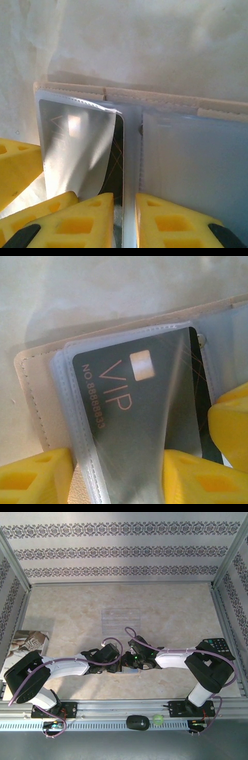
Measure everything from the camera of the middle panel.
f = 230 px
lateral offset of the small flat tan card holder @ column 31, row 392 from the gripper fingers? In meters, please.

0.04 meters to the left

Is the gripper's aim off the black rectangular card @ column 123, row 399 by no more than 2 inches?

yes

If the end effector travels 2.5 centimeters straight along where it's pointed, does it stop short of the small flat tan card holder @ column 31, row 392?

no

